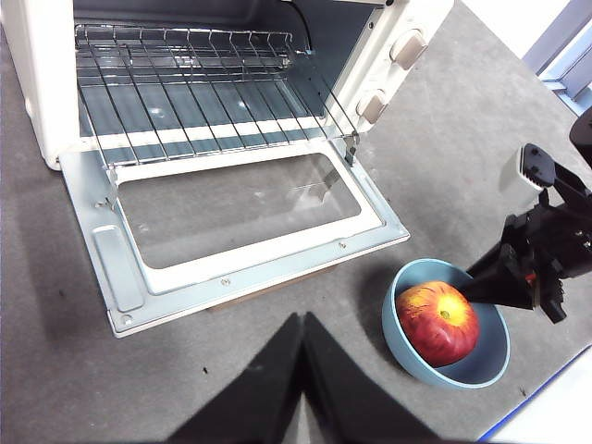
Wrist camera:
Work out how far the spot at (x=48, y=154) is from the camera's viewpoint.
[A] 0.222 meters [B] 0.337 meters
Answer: [B]
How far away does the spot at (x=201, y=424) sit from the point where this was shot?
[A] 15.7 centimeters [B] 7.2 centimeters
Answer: [B]
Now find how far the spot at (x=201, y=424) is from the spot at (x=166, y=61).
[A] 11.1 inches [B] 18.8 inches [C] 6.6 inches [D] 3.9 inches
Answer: [B]
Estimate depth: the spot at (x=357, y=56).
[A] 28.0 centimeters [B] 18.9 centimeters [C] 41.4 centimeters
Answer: [C]
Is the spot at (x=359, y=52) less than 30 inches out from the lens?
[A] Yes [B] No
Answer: [A]
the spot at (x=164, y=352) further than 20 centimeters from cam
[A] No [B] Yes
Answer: [B]
